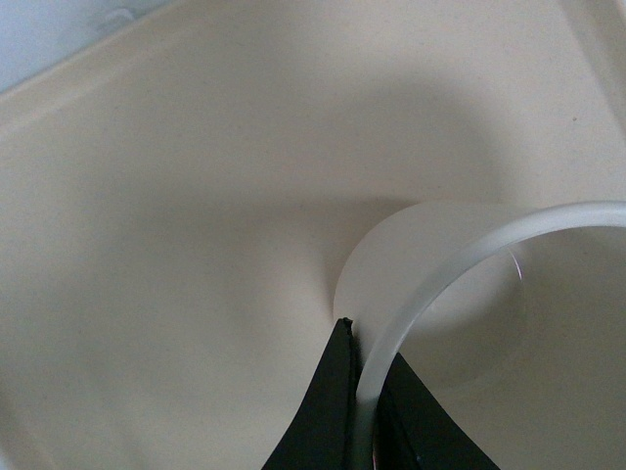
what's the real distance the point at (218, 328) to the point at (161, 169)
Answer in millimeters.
~71 millimeters
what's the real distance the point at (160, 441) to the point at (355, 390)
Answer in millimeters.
~130 millimeters
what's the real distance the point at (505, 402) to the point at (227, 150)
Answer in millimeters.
~147 millimeters
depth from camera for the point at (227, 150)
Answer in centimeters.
~16 centimeters
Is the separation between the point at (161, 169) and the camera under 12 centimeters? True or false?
false
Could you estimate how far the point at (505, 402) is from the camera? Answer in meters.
~0.14 meters
